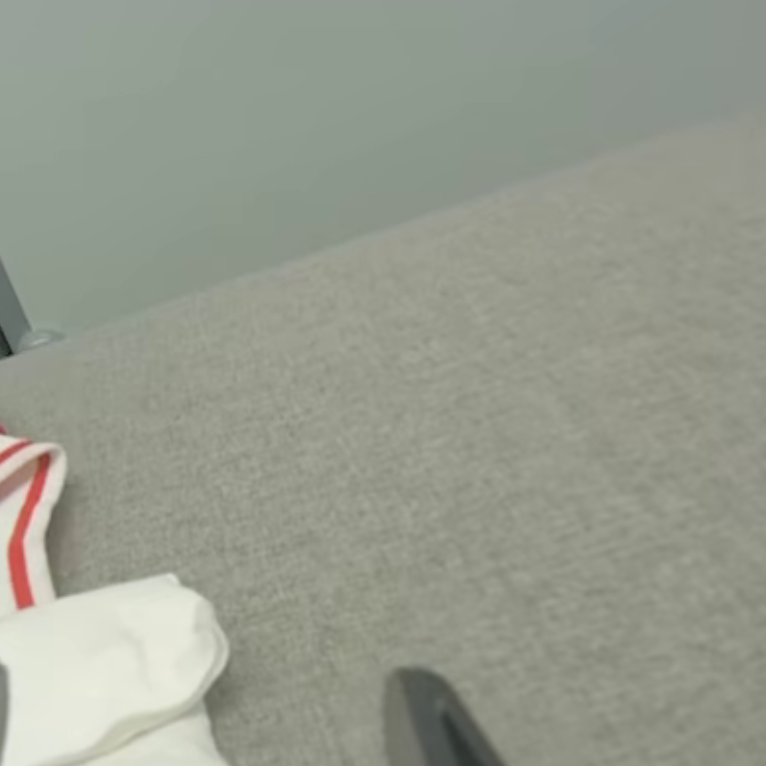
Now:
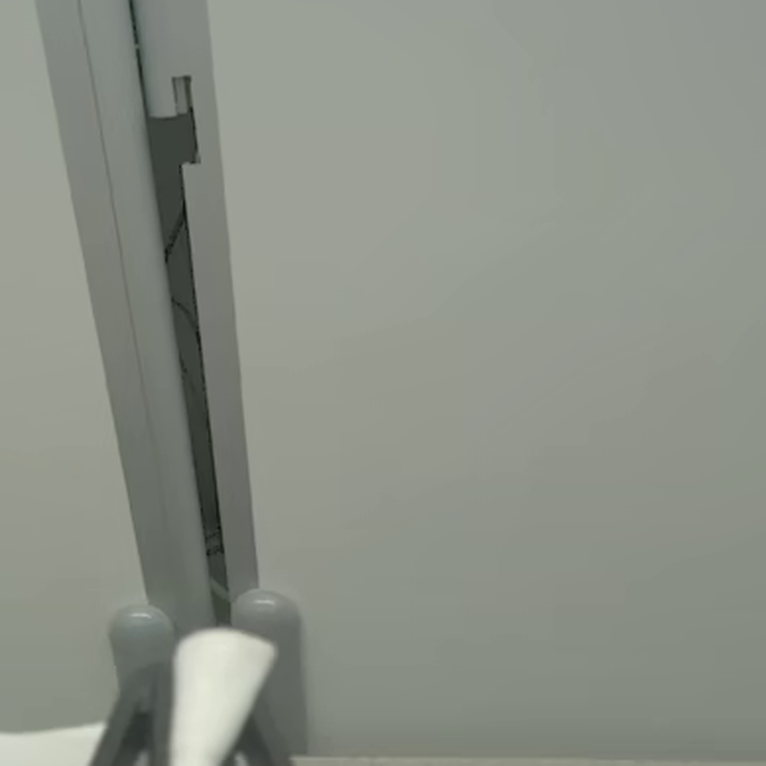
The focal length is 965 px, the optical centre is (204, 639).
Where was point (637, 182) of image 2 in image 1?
out of view
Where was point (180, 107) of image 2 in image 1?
out of view
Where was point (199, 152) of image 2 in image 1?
out of view
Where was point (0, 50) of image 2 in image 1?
out of view
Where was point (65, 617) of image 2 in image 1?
out of view
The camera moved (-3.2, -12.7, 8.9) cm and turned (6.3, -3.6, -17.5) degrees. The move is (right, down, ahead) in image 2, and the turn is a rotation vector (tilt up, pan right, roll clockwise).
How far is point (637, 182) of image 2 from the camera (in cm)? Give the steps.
Match in image 1: out of view, so can't triangulate
Estimated depth ≈ 39.7 cm
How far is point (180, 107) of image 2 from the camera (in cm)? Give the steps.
Match in image 1: out of view, so can't triangulate
Estimated depth ≈ 41.4 cm
